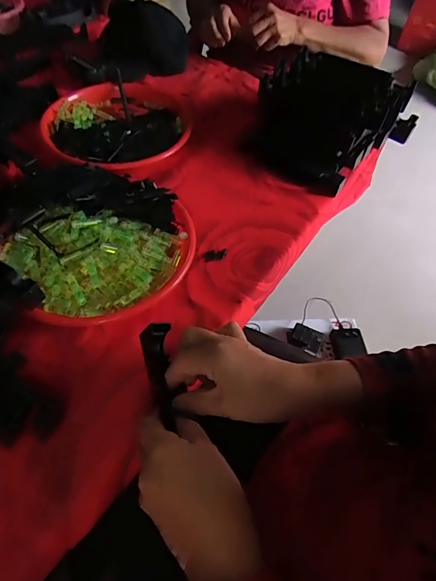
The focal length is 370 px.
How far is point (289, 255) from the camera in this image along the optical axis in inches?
21.11

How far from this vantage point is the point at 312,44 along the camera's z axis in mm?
830

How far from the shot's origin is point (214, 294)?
0.478 meters

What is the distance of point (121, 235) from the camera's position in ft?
1.615

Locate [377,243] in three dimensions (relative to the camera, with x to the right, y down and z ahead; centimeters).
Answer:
(69.4, -20.5, 160.0)

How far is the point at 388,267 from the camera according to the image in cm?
166.6

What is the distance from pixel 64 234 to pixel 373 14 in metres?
0.884

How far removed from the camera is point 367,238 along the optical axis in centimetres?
158.0

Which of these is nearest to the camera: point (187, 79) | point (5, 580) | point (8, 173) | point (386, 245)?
point (5, 580)

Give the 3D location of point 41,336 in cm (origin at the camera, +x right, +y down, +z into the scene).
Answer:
(-19.5, 5.1, 40.6)

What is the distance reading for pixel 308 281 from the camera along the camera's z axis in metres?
1.670

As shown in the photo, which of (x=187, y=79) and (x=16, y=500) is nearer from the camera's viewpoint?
(x=16, y=500)

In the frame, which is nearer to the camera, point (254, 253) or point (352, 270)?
point (254, 253)

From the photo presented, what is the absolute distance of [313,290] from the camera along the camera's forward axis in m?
1.707

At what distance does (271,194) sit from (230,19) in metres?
0.461

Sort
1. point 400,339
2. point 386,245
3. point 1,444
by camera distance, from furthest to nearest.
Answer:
point 400,339 > point 386,245 > point 1,444

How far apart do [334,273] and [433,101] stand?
1.092 m

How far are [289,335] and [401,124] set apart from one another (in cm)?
51.4

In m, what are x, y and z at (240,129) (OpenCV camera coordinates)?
(0.041, -0.293, 0.672)

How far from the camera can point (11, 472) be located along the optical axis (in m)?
0.348

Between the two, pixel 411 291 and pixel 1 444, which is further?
pixel 411 291

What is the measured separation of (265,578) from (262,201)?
18.64 inches

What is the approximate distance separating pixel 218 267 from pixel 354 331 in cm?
53.3
